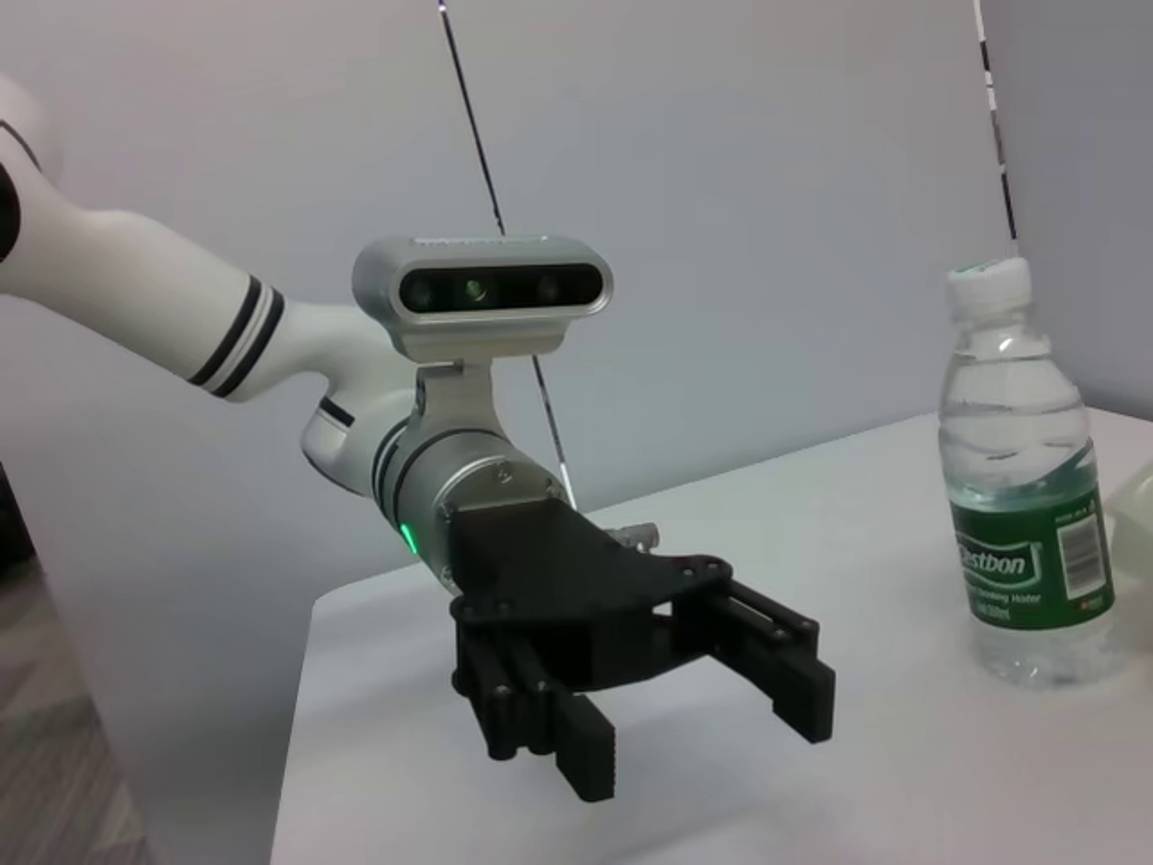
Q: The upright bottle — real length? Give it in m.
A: 0.179 m.
